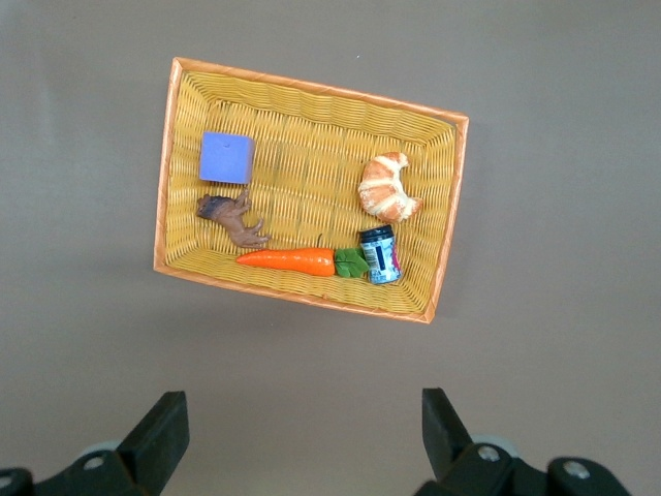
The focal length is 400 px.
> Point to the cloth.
I can't find the cloth in this picture.
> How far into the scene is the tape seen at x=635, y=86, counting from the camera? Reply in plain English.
I can't tell, because I don't see any tape.
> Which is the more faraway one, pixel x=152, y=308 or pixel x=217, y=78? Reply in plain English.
Between pixel x=152, y=308 and pixel x=217, y=78, the greater distance from the camera belongs to pixel x=152, y=308.
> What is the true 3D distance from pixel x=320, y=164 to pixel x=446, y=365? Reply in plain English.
Between pixel x=320, y=164 and pixel x=446, y=365, the distance is 14.0 inches.
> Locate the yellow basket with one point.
x=310, y=88
